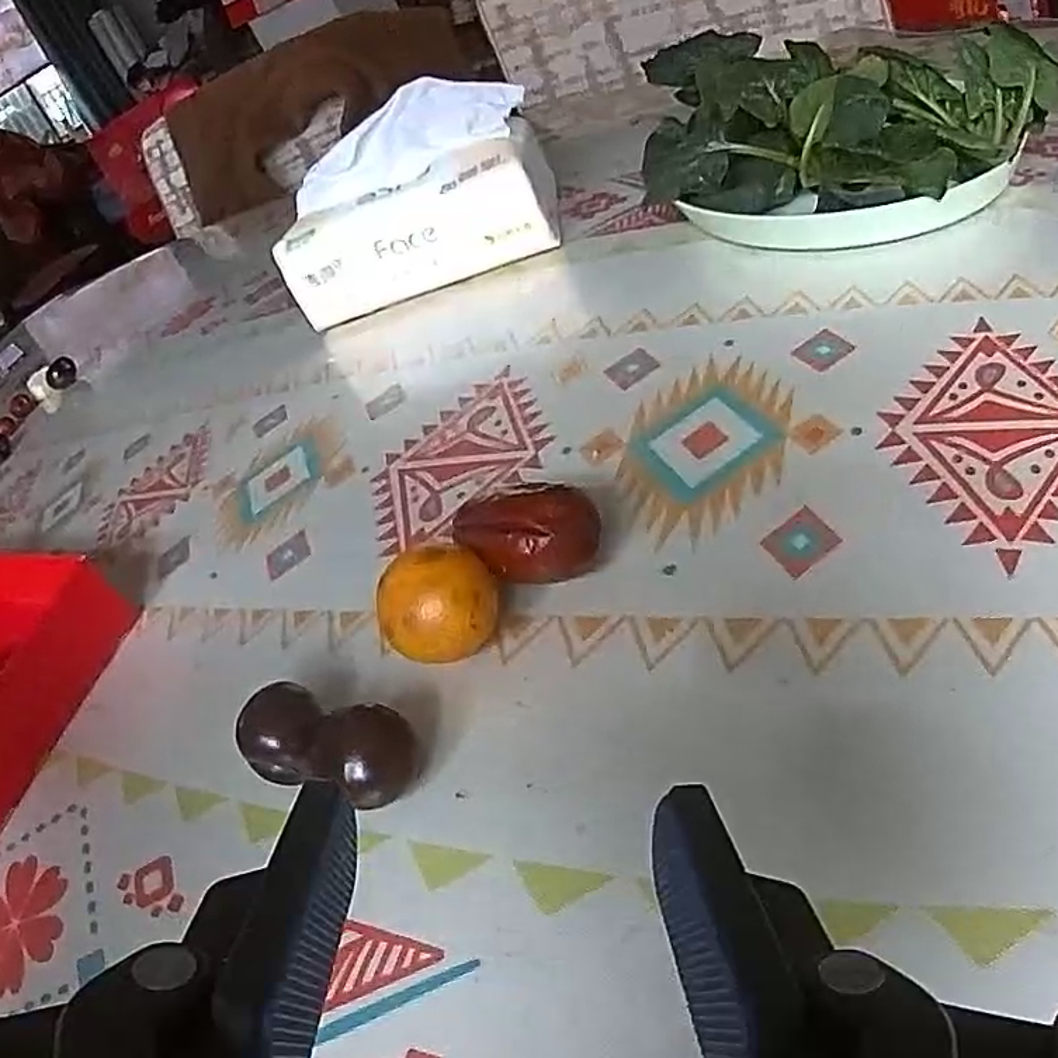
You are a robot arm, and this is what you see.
To fit around the red date, the fingers should spread 2.7 centimeters.
Judging from the image, the red date is about 4.3 centimeters long.
